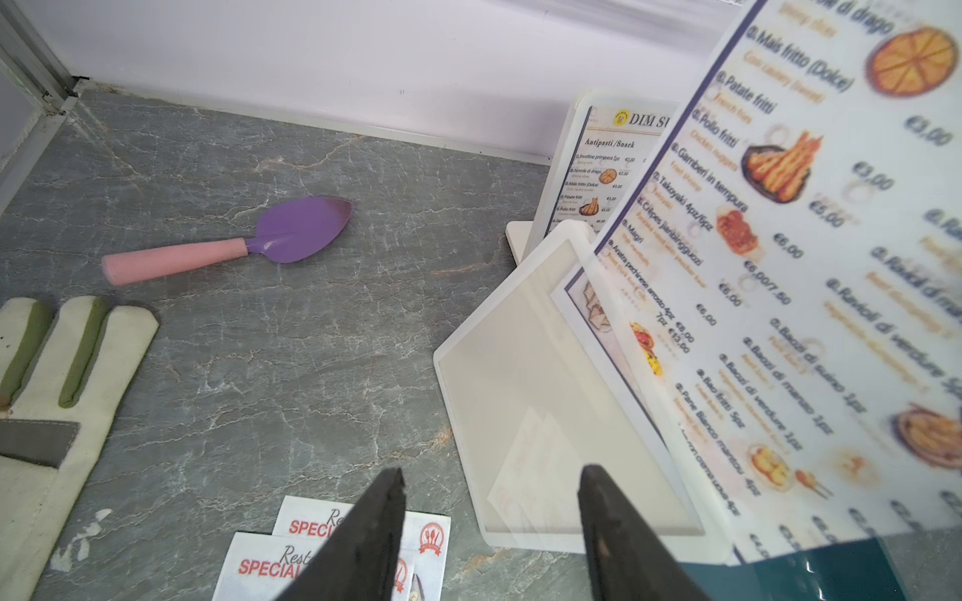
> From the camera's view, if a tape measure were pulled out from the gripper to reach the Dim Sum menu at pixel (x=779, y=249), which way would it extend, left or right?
right
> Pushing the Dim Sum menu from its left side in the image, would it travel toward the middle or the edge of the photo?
the edge
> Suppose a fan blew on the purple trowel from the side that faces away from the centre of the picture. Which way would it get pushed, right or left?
right
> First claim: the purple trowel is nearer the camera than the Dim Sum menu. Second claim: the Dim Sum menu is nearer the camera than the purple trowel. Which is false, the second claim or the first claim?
the first claim
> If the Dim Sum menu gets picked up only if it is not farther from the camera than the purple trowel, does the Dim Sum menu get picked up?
yes
